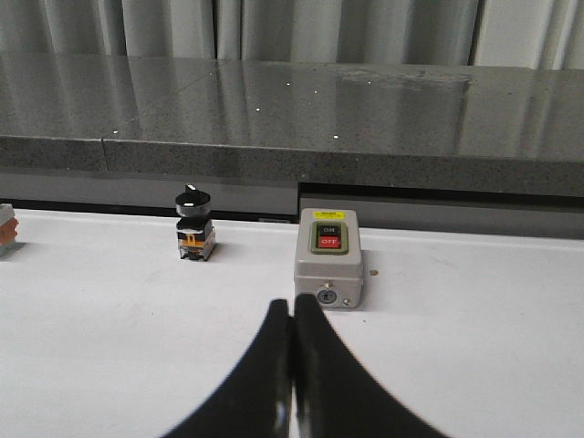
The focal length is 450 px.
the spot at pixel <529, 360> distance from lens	13.7 inches
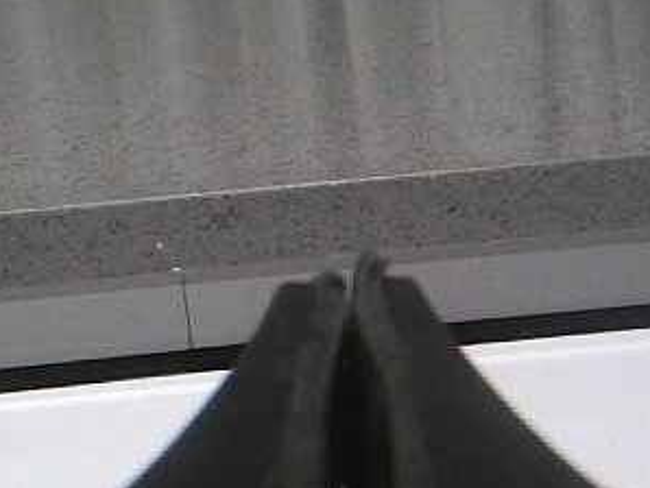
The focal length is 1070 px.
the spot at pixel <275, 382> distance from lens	3.8 inches
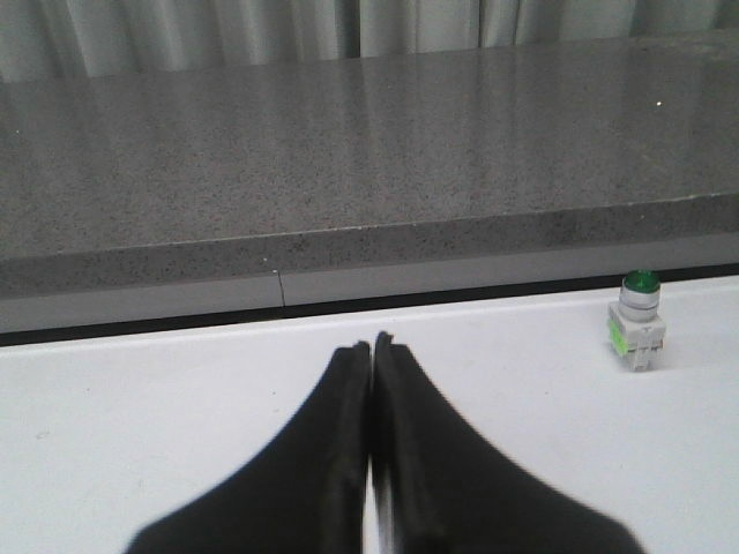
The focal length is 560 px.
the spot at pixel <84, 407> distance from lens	18.4 inches
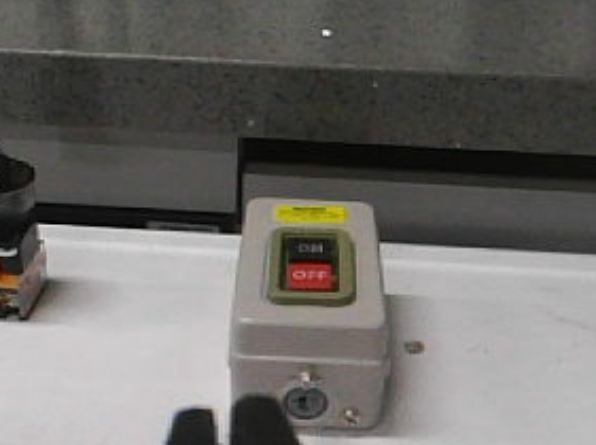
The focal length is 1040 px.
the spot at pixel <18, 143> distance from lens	20.4 inches
